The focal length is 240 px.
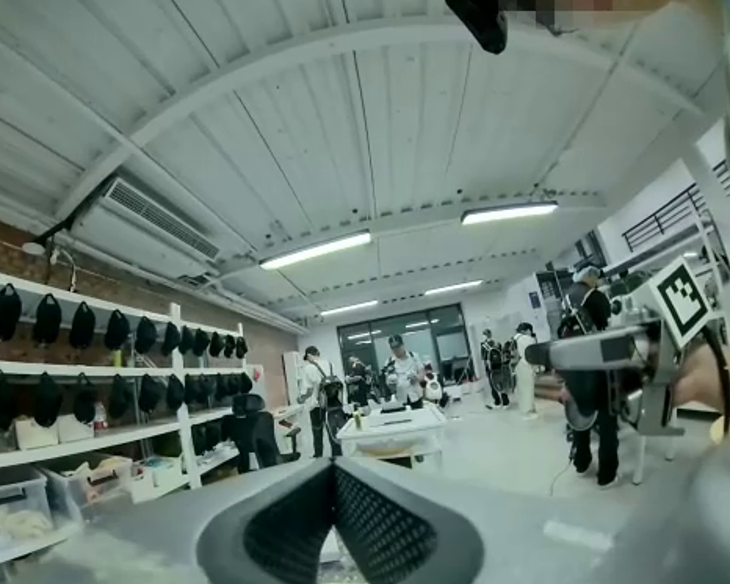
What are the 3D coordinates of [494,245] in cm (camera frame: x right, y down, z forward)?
(222.7, -85.9, 399.7)

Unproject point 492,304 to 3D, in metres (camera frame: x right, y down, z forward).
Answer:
(2.988, 0.211, 5.360)

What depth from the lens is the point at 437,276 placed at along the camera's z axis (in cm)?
465.8

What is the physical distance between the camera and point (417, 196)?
255.7 centimetres

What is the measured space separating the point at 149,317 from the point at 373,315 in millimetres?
4271

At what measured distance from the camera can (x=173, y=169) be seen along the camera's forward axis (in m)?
1.408

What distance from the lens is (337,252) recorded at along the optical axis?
3.348 m

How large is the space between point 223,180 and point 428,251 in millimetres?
3045

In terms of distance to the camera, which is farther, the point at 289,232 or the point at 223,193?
the point at 289,232

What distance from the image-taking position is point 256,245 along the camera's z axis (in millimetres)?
2674

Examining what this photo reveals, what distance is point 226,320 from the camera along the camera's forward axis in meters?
3.224

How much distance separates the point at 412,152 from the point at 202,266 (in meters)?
2.318

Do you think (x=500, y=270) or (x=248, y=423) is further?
(x=500, y=270)

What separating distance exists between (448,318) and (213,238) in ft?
15.644

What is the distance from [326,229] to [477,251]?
9.100ft

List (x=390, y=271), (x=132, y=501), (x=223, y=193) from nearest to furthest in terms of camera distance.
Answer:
(x=132, y=501) → (x=223, y=193) → (x=390, y=271)

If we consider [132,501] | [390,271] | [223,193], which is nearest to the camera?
[132,501]

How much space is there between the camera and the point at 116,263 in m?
1.458

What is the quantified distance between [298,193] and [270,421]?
6.829 feet

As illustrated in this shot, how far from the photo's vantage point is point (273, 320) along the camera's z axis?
4268 millimetres

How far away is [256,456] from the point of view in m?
1.554

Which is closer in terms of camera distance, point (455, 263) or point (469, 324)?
point (455, 263)

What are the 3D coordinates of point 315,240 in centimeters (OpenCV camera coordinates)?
(-56.1, -61.5, 273.9)
